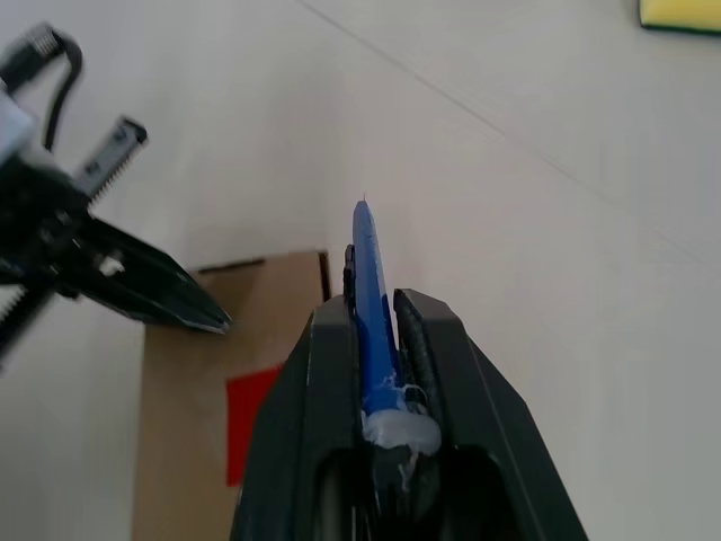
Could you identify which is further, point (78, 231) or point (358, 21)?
point (358, 21)

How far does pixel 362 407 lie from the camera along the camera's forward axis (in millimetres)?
63

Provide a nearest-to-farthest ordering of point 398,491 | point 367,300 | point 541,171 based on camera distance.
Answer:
point 398,491, point 367,300, point 541,171

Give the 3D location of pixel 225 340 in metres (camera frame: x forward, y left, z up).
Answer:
(0.199, 0.057, -0.032)

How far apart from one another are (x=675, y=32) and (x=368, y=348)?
422 mm

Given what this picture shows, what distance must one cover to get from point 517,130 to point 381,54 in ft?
0.43

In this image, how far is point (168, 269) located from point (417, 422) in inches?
6.23

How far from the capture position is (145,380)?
0.20 meters

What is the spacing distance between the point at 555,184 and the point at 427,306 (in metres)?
0.26

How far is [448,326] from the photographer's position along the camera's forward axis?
0.244ft

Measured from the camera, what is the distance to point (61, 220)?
16.9 cm

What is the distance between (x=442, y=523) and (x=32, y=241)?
17.3 centimetres

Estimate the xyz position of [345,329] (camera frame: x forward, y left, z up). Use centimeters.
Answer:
(7.3, 0.1, -1.0)

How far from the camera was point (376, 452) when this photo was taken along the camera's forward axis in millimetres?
59

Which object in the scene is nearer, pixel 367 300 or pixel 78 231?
pixel 367 300

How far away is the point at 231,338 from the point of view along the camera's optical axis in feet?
0.65

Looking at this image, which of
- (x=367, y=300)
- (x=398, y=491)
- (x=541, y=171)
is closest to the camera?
(x=398, y=491)

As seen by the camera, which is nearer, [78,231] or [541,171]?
[78,231]

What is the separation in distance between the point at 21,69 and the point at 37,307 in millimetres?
92

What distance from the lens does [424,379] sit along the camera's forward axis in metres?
0.07

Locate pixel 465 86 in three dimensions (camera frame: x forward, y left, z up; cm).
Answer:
(34.2, -8.7, 14.2)

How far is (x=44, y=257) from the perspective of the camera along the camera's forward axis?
0.551ft

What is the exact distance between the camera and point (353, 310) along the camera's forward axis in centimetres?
8.4
